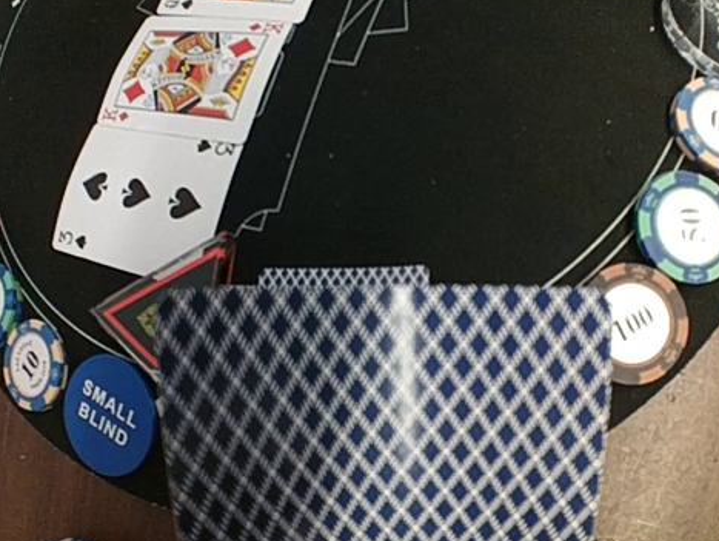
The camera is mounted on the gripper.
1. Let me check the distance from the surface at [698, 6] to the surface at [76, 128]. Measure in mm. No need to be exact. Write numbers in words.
Two hundred eighty-seven millimetres.
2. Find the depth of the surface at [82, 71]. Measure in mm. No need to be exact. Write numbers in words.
Two hundred thirty-one millimetres.
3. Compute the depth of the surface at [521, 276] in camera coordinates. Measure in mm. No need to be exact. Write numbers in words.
One hundred sixty-five millimetres.
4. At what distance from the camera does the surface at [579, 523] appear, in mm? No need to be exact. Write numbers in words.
Sixty millimetres.
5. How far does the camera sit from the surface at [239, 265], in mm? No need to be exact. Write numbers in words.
One hundred eighty-eight millimetres.
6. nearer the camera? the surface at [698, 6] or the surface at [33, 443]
The surface at [698, 6].
